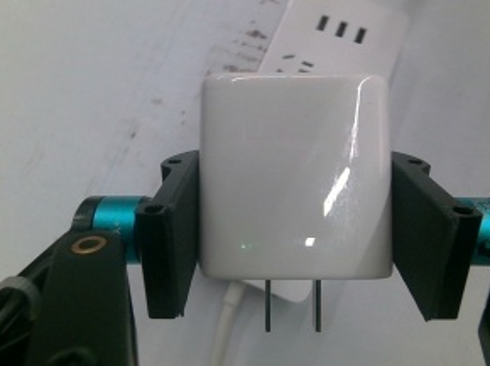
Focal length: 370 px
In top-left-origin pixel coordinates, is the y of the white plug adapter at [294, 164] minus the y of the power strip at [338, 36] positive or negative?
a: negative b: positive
b
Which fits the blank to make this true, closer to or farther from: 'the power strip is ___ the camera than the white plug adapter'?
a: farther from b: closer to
a
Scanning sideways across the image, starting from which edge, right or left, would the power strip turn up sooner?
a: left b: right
b
